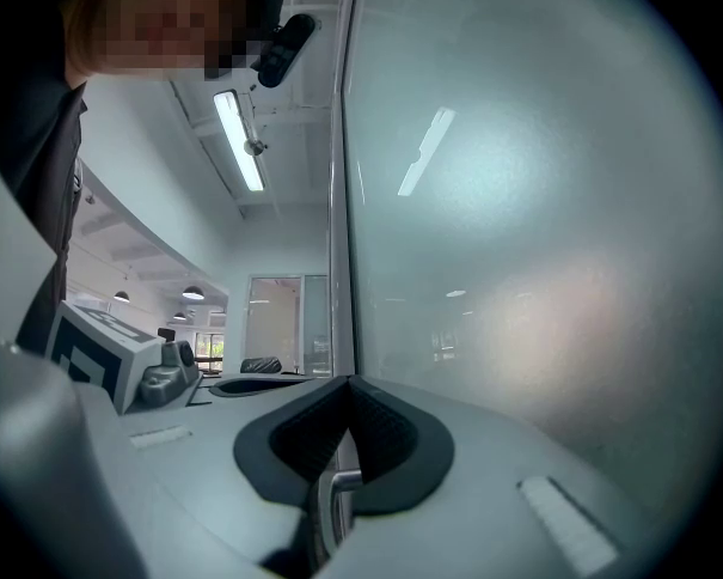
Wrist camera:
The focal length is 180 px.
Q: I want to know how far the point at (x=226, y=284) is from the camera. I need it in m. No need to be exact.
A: Around 3.0 meters.
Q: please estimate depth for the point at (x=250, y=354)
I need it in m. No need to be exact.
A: Around 2.9 meters.
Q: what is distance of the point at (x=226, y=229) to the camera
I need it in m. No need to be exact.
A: Around 2.9 meters.
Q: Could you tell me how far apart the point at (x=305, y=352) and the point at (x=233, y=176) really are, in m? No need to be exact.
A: Around 3.3 meters.
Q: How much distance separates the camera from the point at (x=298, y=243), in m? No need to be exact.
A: Around 3.3 meters.
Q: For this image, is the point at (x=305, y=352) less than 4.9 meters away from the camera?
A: Yes.
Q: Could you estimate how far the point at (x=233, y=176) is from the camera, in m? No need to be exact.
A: Around 2.3 meters.
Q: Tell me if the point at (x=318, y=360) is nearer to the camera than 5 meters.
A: Yes.
